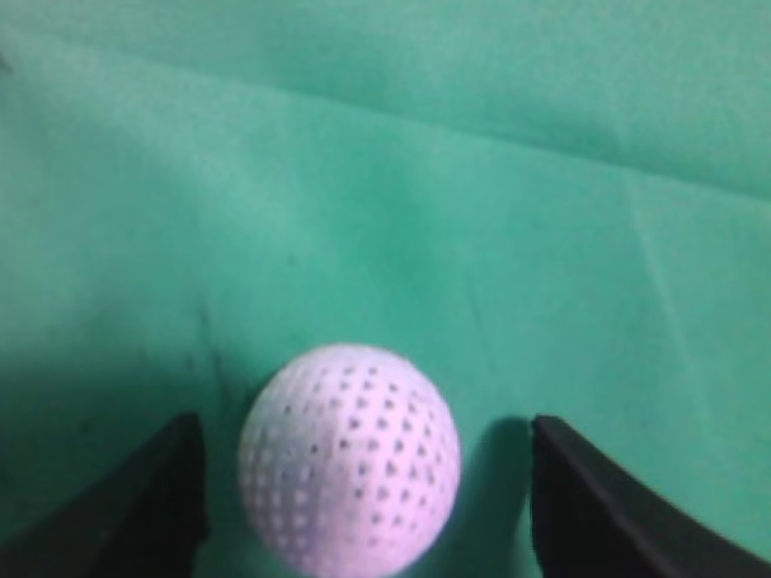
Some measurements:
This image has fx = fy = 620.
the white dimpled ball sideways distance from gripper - Left: 0.2 centimeters
